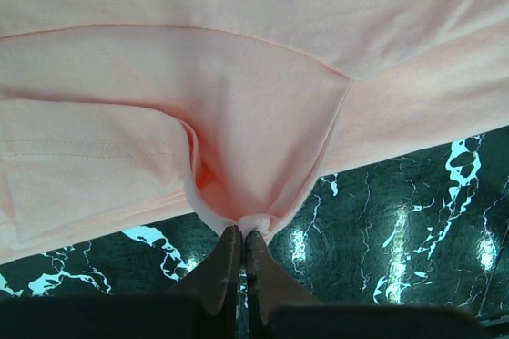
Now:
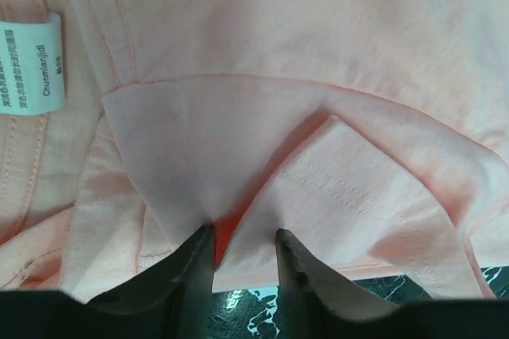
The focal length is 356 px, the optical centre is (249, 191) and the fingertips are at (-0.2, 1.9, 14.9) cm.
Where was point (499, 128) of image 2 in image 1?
[196, 1]
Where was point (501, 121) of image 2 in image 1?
out of view
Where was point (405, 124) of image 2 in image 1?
[77, 44]
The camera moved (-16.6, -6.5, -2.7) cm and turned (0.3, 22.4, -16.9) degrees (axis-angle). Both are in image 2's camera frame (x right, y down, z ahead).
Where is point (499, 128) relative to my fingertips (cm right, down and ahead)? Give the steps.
Same point in image 1: (196, 1)
Lens distortion: small
Without the rotation = (196, 1) rotated by (-0.3, -22.4, 16.9) degrees = (108, -48)
Parallax in x = 108 - 499 = -391 px
Pixels from centre = 108 - 249 = -141 px
Depth = (focal length × move right - pixels from centre × move ahead) / parallax = (356 × (-16.6) - (-141) × (-2.7)) / (-391) = (-5909.6 - 380.7) / (-391) = -6290.3 / (-391) = 16.1 cm
Right of the camera = (x - centre x) × depth / focal length = (499 - 249) × 16.1 / 356 = 11.3 cm
Down from the camera = (y - centre y) × depth / focal length = (128 - 191) × 16.1 / 356 = -2.8 cm
From the fingertips = (right, down, depth) - fingertips = (11.3, -2.8, 16.1) - (-0.2, 1.9, 14.9) = (11.5, -4.7, 1.2) cm
If I closed now, would that point be between the fingertips? no
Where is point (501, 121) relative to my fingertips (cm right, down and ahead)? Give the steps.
Same point in image 1: out of view, so can't triangulate
Estimated depth ≈ 15.8 cm
Right of the camera = (x - centre x) × depth / focal length = (501 - 249) × 15.8 / 356 = 11.2 cm
Down from the camera = (y - centre y) × depth / focal length = (121 - 191) × 15.8 / 356 = -3.1 cm
From the fingertips = (right, down, depth) - fingertips = (11.2, -3.1, 15.8) - (-0.2, 1.9, 14.9) = (11.4, -5.0, 0.9) cm
If I closed now, would that point be between the fingertips? no
